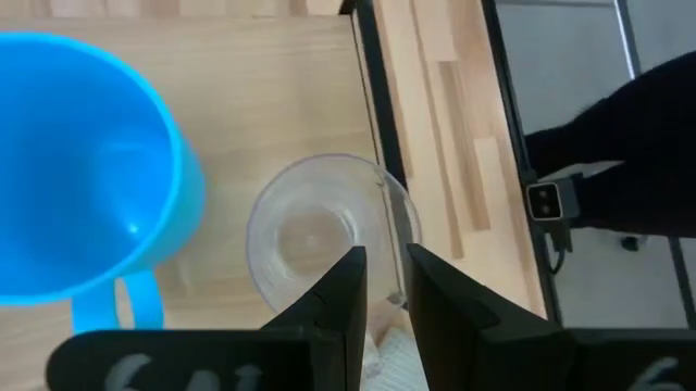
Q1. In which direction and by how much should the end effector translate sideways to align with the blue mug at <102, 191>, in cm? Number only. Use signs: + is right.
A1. -15.3

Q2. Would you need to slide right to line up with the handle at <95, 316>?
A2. No

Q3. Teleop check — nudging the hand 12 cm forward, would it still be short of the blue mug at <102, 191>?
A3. No

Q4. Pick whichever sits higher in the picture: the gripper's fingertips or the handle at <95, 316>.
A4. The gripper's fingertips

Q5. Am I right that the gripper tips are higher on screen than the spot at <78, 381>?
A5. Yes

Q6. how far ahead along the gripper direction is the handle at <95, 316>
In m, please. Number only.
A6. 0.006

